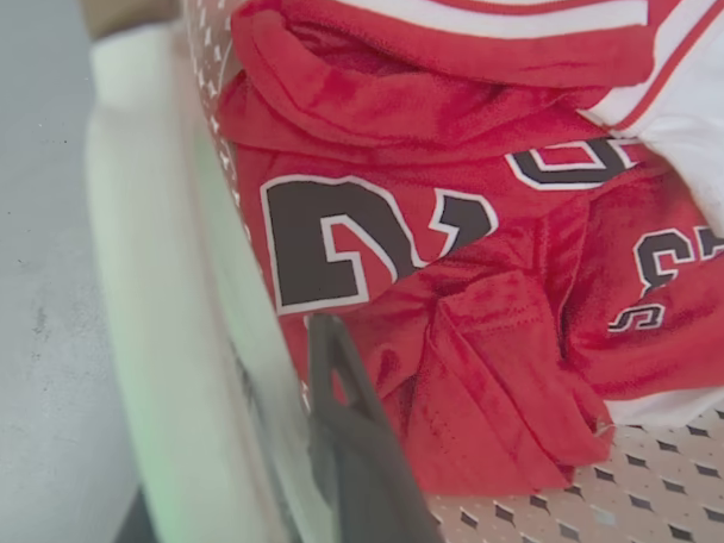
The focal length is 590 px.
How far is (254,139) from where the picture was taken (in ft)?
0.706

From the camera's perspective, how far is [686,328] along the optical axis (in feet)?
0.761

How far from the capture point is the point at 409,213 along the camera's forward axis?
22.3cm

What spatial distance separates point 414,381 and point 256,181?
0.321ft

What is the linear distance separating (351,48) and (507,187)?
77mm

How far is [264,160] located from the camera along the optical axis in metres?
0.221

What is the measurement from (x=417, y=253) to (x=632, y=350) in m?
0.090

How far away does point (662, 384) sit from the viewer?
236 mm

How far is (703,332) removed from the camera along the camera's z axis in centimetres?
23.2

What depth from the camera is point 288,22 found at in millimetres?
207

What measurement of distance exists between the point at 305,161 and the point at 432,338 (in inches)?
3.26

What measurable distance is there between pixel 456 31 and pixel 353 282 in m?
0.093

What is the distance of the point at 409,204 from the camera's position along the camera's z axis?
223mm

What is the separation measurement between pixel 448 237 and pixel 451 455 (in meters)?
0.082

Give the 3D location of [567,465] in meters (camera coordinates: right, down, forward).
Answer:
(0.078, 0.074, 0.229)

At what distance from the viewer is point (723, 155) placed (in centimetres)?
21.9

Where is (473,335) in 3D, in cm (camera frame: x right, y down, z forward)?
(4.2, 2.4, 22.8)

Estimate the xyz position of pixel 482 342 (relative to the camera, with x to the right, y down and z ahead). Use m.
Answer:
(0.045, 0.027, 0.228)
